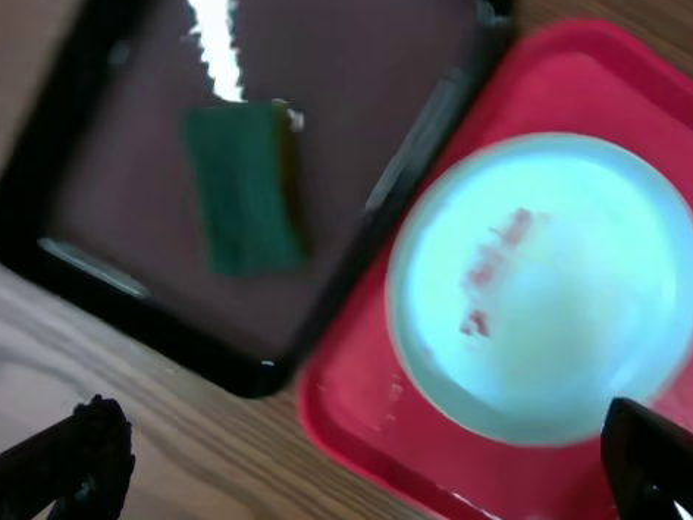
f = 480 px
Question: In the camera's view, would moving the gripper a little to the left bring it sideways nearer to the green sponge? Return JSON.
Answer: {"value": "yes"}

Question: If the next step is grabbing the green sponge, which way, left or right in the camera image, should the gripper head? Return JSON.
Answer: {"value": "left"}

